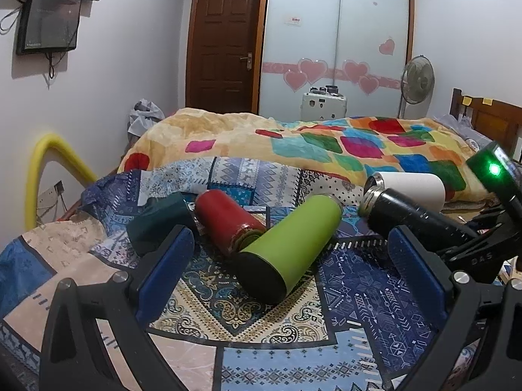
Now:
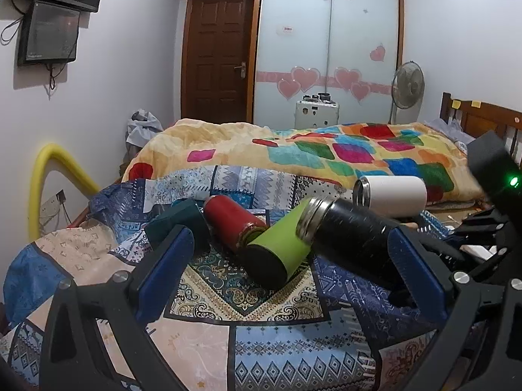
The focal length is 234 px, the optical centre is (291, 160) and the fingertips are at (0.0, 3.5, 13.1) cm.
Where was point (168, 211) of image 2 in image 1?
[158, 206]
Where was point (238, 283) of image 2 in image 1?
[229, 294]
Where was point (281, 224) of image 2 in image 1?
[283, 225]
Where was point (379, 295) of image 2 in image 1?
[393, 312]
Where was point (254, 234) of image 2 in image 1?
[250, 238]
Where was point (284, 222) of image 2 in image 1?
[287, 223]
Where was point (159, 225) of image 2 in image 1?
[140, 223]
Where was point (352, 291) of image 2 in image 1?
[362, 308]
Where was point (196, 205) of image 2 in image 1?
[184, 201]
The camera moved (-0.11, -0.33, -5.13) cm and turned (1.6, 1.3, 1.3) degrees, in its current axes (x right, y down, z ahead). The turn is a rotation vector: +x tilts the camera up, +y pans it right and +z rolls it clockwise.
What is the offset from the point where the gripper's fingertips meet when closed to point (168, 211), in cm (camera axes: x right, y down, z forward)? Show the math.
Same point in image 1: (158, 206)
Lens distortion: too large to triangulate
Estimated depth ≈ 29.9 cm
Right of the camera ≈ -17.7 cm
Down from the camera ≈ 7.4 cm
Offset = (right, down, depth) - fingertips = (-17.7, 7.4, 29.9) - (0.0, 3.5, 13.1) = (-17.7, 3.9, 16.8) cm
If I closed now, would that point be between the fingertips? no
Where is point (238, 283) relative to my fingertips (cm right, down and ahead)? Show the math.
Same point in image 1: (229, 294)
Lens distortion: too large to triangulate
Estimated depth ≈ 26.2 cm
Right of the camera ≈ -6.8 cm
Down from the camera ≈ 15.6 cm
Offset = (right, down, depth) - fingertips = (-6.8, 15.6, 26.2) - (0.0, 3.5, 13.1) = (-6.8, 12.1, 13.1) cm
If I closed now, would that point be between the fingertips? no
